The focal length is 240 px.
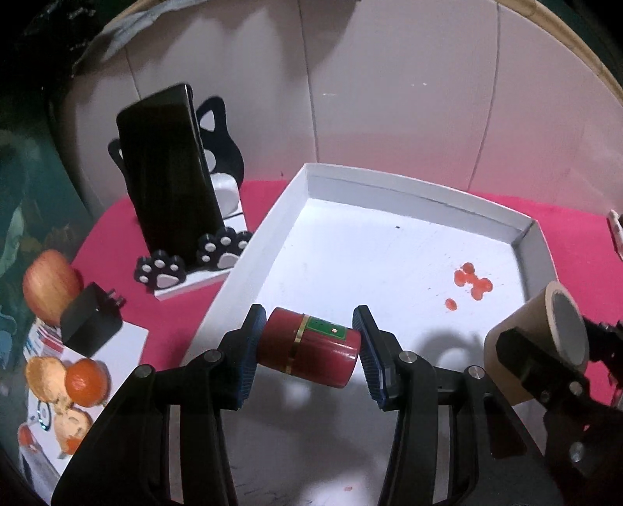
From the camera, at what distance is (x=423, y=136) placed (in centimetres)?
20.8

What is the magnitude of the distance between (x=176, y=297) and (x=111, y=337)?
0.084 meters

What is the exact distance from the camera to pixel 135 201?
0.162m

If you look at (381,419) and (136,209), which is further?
(136,209)

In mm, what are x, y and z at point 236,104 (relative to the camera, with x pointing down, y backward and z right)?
(-152, -200, -72)

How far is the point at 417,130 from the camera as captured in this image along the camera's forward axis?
0.205 meters

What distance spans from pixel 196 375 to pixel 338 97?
23.5 cm

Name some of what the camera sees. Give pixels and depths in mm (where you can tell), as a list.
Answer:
- apple [49,286]
- black charger [92,319]
- red cylinder tin [310,352]: 89 mm
- white tray [409,191]: 202 mm
- black phone [168,175]: 159 mm
- tape roll [541,343]

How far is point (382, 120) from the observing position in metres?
0.203

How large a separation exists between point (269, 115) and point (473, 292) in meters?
0.250

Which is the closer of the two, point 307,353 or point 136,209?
point 307,353

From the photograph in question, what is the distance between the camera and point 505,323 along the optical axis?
0.302 ft

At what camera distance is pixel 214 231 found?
17.6cm

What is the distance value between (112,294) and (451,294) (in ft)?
0.963

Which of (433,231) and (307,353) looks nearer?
(307,353)

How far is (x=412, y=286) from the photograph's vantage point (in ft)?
0.571

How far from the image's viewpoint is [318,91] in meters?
0.188

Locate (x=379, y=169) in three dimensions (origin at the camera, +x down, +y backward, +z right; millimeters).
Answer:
(-96, -249, 80)
